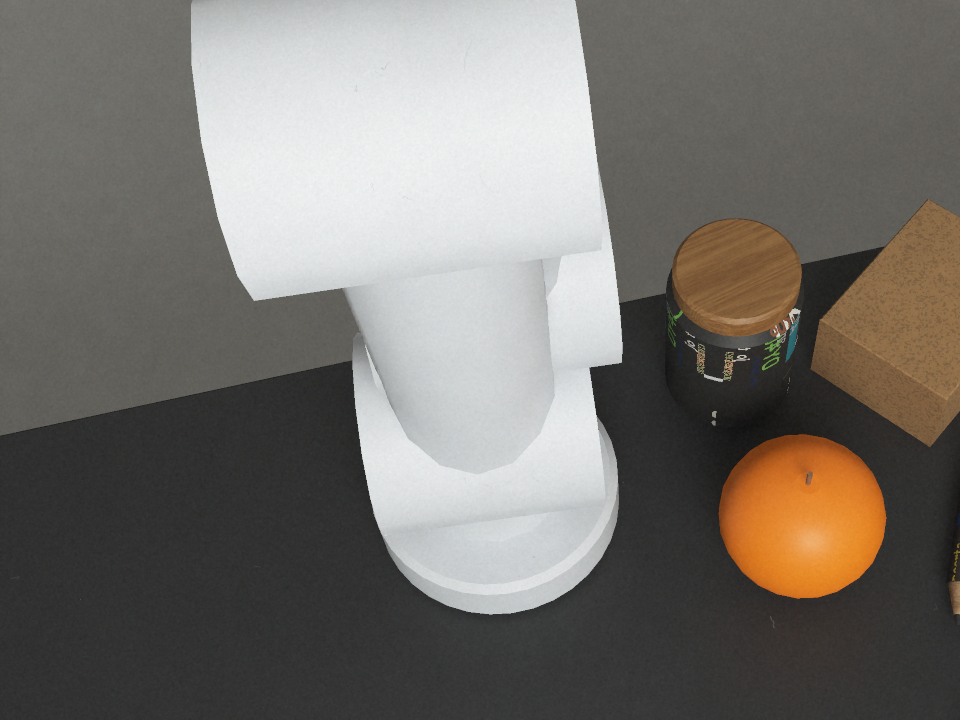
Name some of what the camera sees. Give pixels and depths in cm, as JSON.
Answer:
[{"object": "box", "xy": [901, 328], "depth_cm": 75.6}]

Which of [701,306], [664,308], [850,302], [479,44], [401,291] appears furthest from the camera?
[664,308]

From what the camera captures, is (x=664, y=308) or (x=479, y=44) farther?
(x=664, y=308)

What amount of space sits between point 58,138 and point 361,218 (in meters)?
1.62

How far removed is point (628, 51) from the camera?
1902mm

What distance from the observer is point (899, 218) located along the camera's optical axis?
172.8 centimetres

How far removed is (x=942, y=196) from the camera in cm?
173.7

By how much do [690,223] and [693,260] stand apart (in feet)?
3.44

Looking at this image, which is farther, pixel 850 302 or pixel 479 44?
pixel 850 302

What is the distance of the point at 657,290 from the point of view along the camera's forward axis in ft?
5.61

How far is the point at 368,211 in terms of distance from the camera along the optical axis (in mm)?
410

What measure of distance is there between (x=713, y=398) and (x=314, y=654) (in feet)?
0.81

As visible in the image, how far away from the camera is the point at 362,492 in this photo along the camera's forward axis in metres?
0.80

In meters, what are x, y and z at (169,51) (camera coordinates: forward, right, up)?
(1.985, -0.422, 0.419)

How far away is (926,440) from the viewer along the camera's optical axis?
0.78 meters

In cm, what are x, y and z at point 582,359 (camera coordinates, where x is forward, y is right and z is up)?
(63.0, 4.4, 0.0)

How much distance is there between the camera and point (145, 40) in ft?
6.56

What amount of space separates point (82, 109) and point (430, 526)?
141.3 cm
